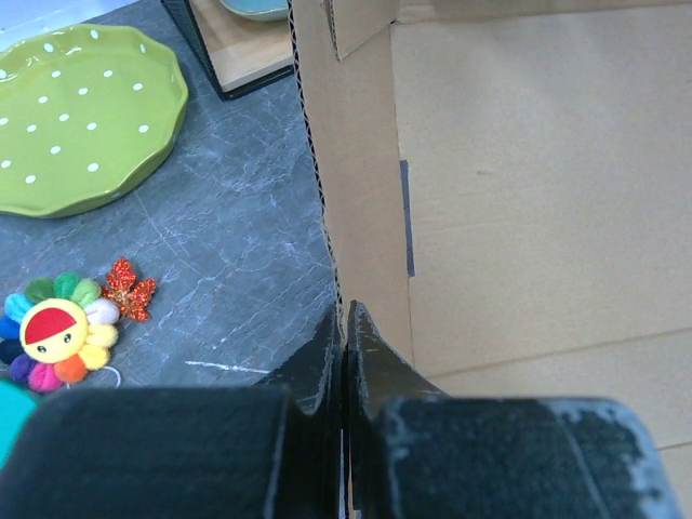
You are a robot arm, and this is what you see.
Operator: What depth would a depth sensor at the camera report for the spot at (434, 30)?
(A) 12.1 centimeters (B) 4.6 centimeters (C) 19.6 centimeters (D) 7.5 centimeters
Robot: C
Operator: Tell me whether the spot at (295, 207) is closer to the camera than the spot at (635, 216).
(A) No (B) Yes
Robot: A
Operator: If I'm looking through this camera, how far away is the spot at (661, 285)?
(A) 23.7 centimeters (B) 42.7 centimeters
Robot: A
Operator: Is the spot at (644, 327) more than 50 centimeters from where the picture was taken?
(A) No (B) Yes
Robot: A
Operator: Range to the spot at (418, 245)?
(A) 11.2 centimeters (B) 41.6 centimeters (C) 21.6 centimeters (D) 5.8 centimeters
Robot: C
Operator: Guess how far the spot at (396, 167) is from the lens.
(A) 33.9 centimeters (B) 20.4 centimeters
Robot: B
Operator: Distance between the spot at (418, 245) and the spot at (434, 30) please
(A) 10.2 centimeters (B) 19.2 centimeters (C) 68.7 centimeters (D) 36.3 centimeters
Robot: A
